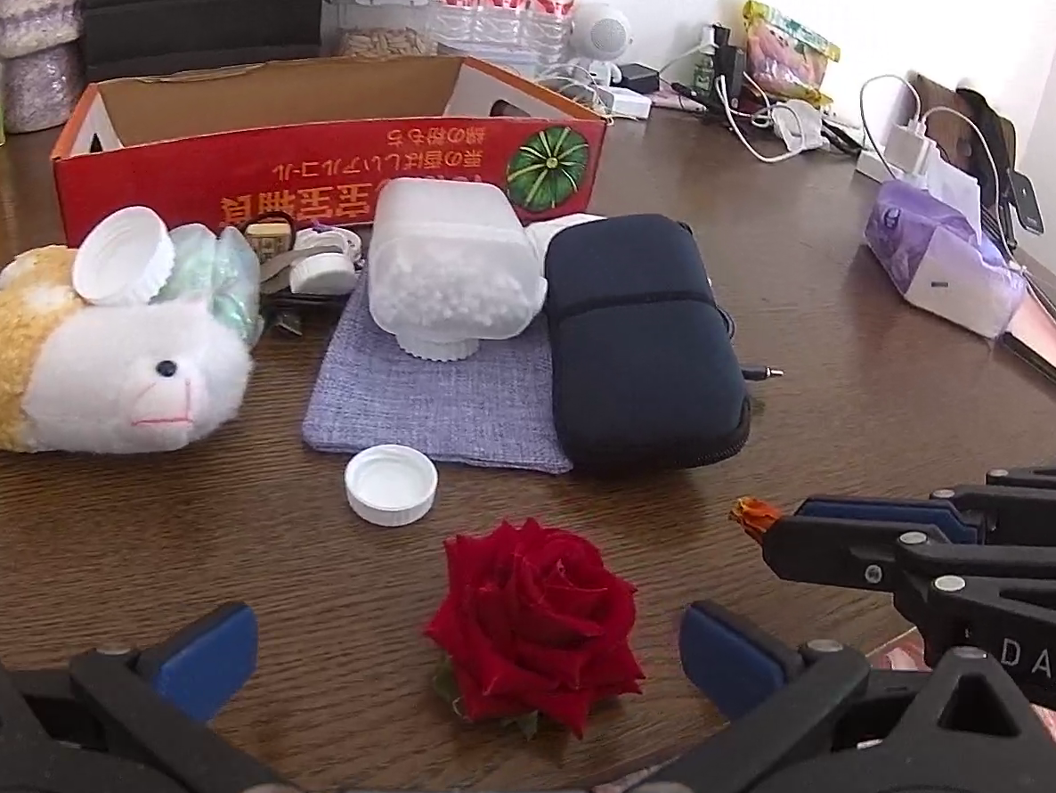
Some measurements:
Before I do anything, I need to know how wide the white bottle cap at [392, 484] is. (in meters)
0.030 meters
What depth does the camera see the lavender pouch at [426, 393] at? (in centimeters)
26.0 centimeters
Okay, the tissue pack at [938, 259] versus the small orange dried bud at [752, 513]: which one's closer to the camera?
The small orange dried bud
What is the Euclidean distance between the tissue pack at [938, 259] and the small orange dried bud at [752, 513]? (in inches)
13.8 inches
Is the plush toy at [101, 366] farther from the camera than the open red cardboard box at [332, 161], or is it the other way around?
The open red cardboard box
